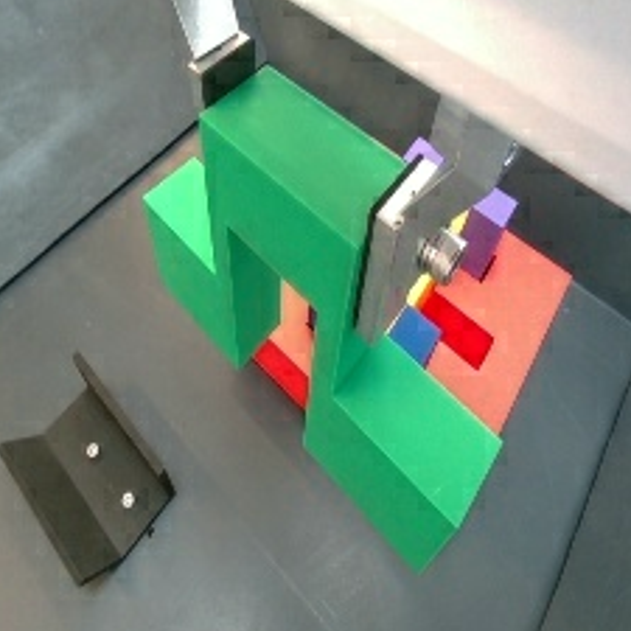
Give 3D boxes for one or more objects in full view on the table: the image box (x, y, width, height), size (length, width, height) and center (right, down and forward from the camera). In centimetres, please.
1. black metal bracket: [0, 353, 174, 233], [11.9, 8.7, 4.9], [-19.1, 10.1, 34.7] cm

